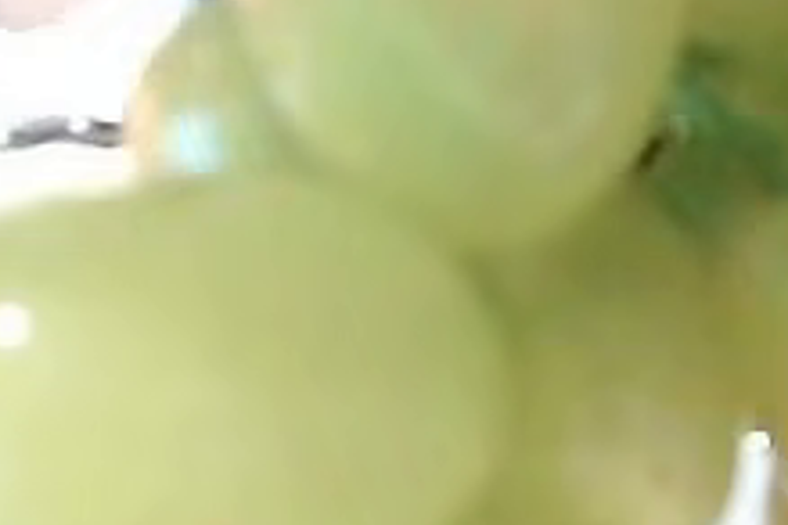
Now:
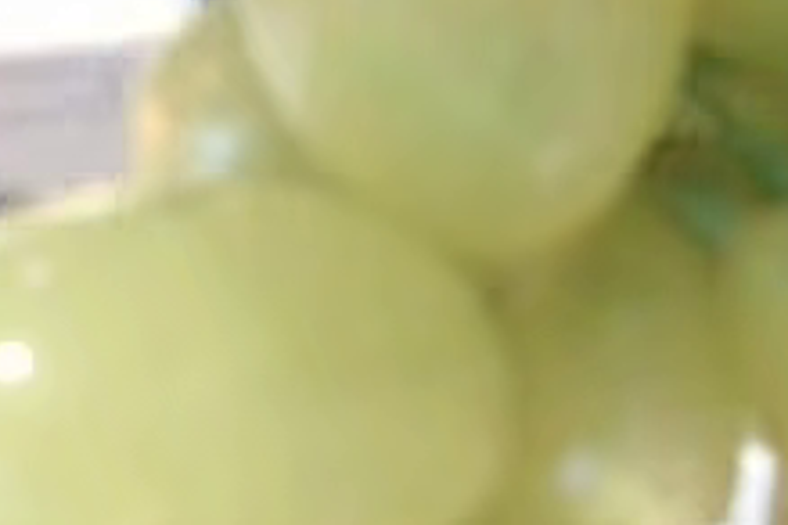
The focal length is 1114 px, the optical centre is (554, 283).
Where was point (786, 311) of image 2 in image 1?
moved
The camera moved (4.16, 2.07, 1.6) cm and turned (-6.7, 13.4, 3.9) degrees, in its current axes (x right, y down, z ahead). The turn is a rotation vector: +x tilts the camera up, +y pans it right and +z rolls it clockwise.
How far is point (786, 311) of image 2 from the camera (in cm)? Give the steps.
Same point in image 1: it moved, so can't triangulate
Estimated depth ≈ 7.6 cm
